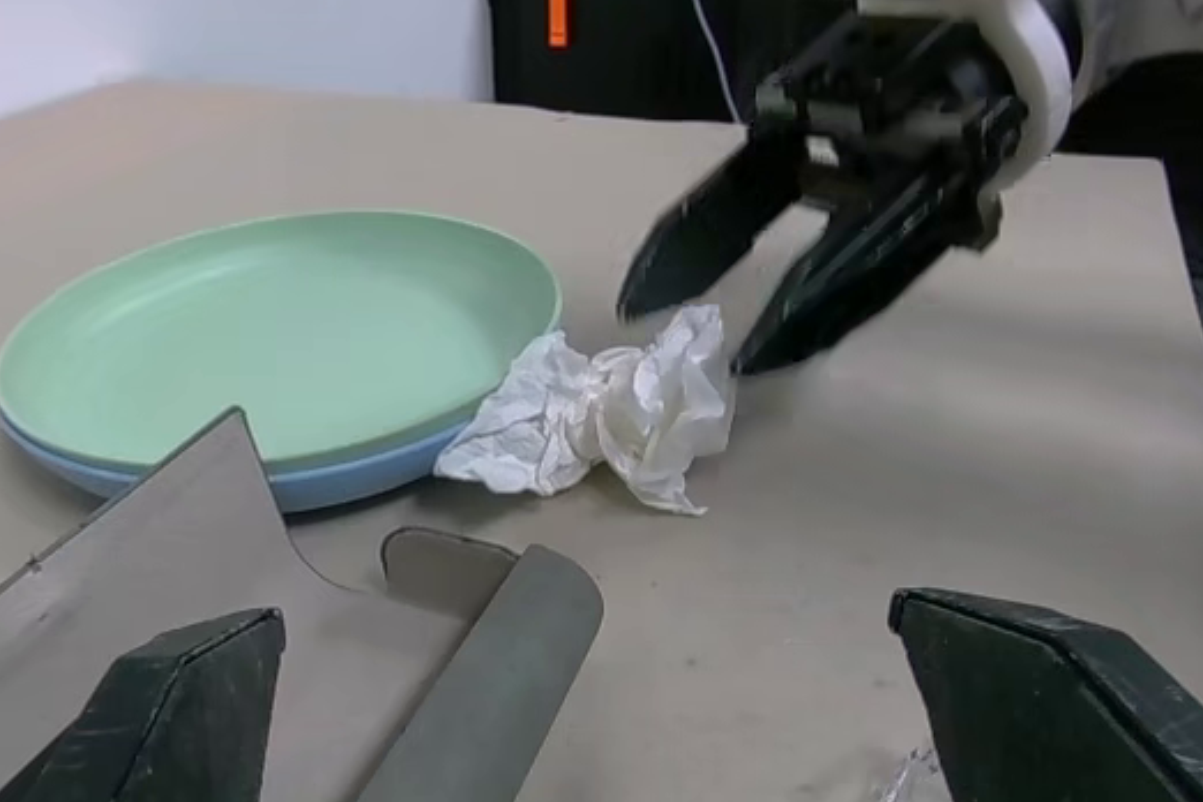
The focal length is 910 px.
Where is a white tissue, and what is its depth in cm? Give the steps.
Position in the image: (644, 411)
Edge pixels: (498, 387), (732, 414)
Apparent size = √((732 − 498)² + (414 − 387)²) = 236 px
Actual size ≈ 6.6 cm
Distance from the camera = focal length × actual size / apparent size = 910 × 6.6 / 236 = 25.4 cm
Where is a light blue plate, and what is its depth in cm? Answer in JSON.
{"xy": [330, 485], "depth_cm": 25.0}
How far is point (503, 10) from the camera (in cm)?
104.8
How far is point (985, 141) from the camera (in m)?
0.213
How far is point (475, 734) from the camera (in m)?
0.177
